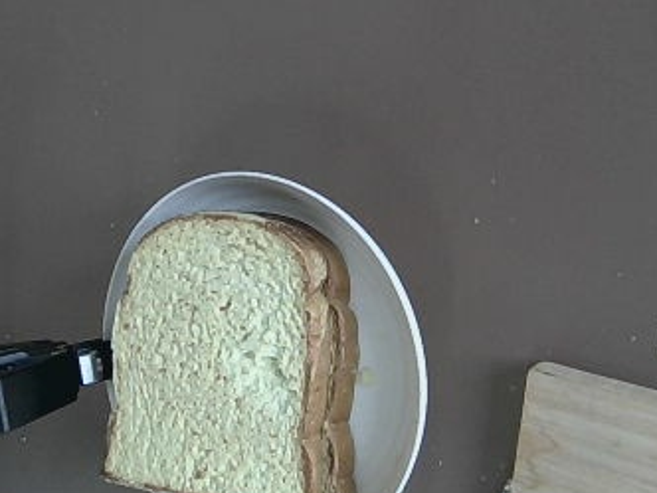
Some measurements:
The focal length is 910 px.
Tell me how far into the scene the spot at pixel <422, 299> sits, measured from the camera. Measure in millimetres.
493
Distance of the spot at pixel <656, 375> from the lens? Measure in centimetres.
43.2
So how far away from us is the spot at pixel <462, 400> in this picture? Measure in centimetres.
48.5
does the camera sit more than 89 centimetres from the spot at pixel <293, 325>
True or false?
false
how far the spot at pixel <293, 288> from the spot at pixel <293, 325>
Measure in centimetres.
2.0
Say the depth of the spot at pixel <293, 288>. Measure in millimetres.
465
